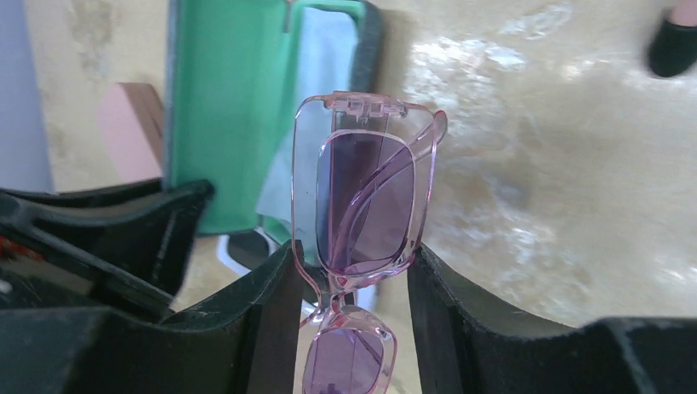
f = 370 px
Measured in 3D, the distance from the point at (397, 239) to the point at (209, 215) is 160 mm.
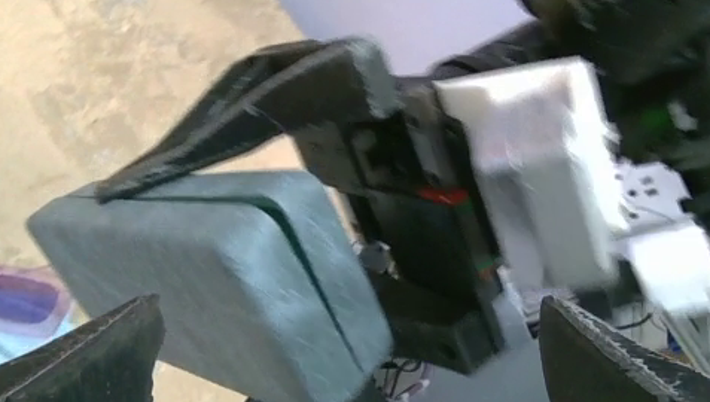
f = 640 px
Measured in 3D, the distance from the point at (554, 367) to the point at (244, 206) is 86 mm.
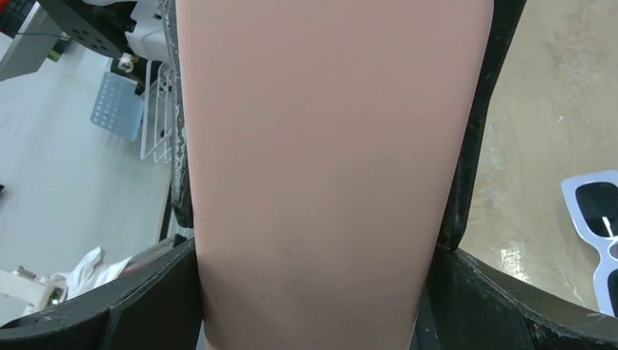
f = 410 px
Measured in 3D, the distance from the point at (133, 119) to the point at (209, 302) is 2610 mm.
